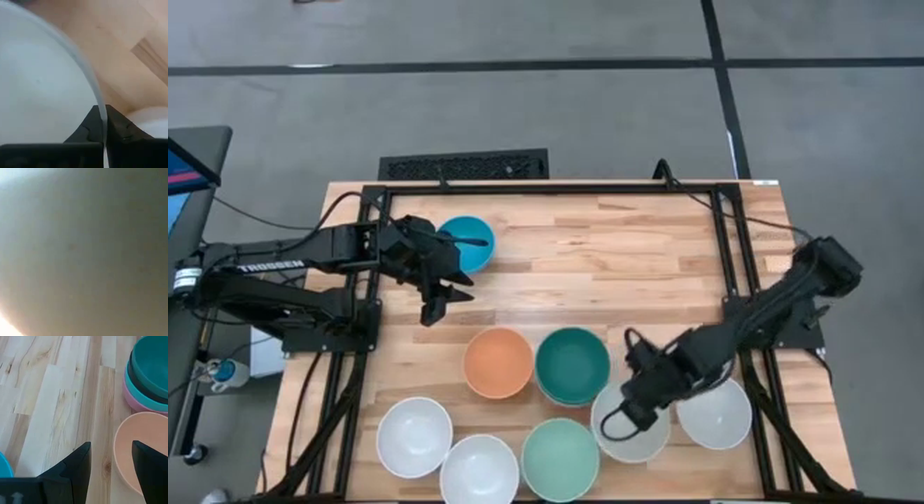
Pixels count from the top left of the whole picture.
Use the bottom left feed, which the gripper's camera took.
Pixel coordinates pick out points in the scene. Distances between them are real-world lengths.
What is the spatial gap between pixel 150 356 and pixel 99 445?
22.6 centimetres

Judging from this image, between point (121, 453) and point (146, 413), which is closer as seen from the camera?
point (146, 413)

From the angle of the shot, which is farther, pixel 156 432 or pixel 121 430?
pixel 156 432

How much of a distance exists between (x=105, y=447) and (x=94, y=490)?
0.085 meters

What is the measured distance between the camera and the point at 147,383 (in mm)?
258

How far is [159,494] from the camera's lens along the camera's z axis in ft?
0.216

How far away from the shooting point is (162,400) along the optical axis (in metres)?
0.269

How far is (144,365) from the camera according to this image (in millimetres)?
333

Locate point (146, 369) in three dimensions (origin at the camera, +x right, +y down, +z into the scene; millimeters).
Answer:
(146, -117, 340)

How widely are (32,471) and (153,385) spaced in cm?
26.3

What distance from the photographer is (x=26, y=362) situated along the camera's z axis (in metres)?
0.384

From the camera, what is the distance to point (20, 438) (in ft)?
0.994

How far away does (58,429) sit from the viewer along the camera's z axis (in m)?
0.319

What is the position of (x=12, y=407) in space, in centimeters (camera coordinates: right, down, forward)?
(-14.9, -2.6, 32.9)

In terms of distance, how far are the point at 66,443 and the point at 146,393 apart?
18.4cm

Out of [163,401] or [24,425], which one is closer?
[163,401]

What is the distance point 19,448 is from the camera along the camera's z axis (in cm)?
29.5
